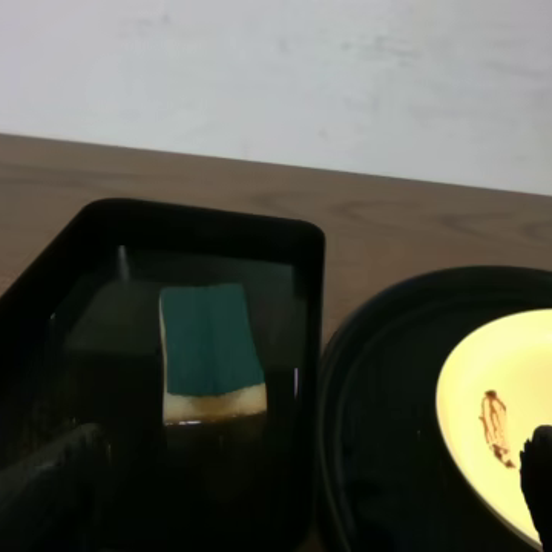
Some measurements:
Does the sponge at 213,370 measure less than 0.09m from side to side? Yes.
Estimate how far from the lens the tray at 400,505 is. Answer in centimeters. Approx. 25.1cm.
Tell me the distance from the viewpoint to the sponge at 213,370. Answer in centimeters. Approx. 27.5cm.
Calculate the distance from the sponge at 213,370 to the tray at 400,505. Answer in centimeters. Approx. 12.1cm.
